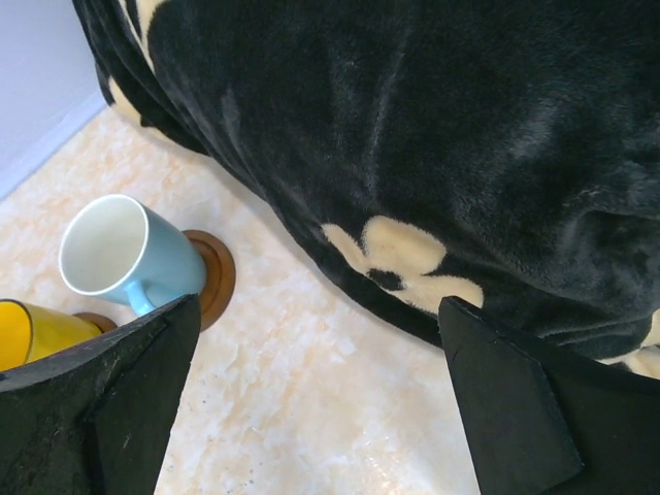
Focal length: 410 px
Among the blue handle and the yellow cup at (35, 332), the end effector's fingertips are closer to the blue handle.
The axial distance from the jaws to the black blanket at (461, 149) is 3.8cm.
From the look of it, the blue cup at (125, 255) is 36.3cm from the camera.
The dark coaster at (217, 294) lies ahead of the gripper tips, along the gripper axis, by 13.3cm.
